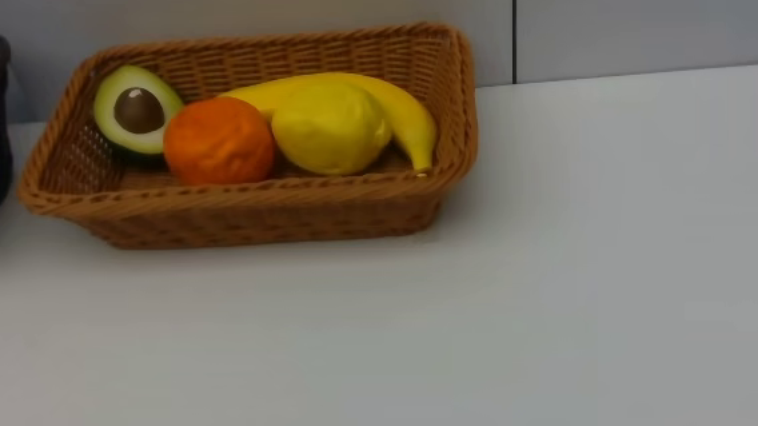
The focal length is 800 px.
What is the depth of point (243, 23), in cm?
62.9
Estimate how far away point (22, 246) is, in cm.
58.5
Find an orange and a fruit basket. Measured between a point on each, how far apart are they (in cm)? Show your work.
Orange: at (218, 140), depth ≈ 53.8 cm
Fruit basket: at (78, 180), depth ≈ 56.4 cm
Offset across the image ≈ 10.6 cm
Depth offset = 56.4 − 53.8 = 2.6 cm
Total distance = √(offset across the image² + depth offset²) = √(10.6² + 2.6²) = 10.9 cm
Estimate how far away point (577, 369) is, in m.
0.466
